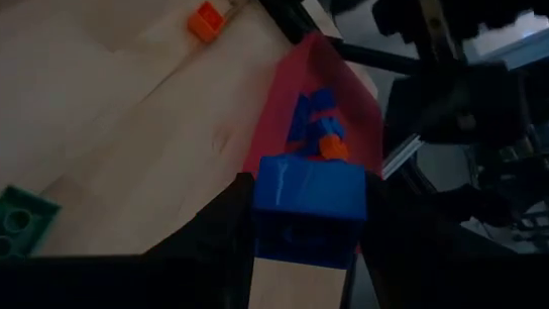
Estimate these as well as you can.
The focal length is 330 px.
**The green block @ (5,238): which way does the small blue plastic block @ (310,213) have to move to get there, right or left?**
Left.

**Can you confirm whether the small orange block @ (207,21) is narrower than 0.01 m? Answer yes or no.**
No.

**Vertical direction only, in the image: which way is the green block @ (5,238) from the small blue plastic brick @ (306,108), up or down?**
Down.

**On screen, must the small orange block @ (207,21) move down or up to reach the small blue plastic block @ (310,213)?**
Down.

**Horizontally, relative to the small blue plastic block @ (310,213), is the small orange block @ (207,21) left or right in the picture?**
Left.

